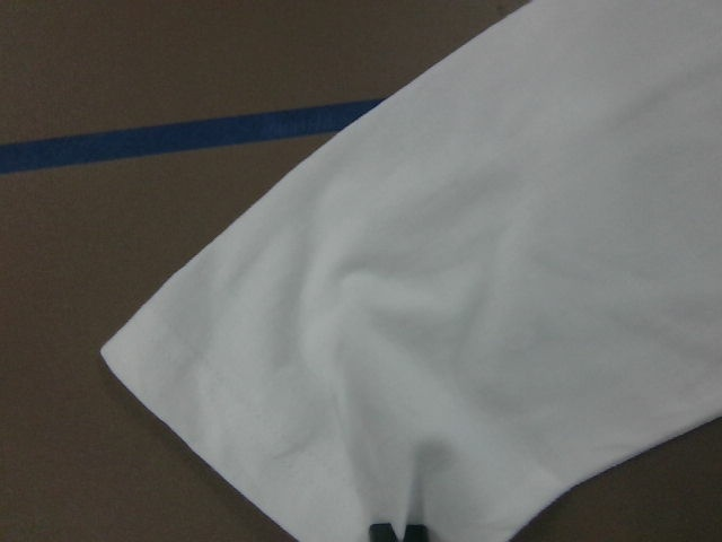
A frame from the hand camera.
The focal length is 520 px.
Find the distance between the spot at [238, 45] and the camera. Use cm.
About 18.0 centimeters.

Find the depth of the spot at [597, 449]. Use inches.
About 6.6 inches.

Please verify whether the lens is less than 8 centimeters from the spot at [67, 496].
No.

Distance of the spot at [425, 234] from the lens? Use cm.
About 17.4 centimeters.

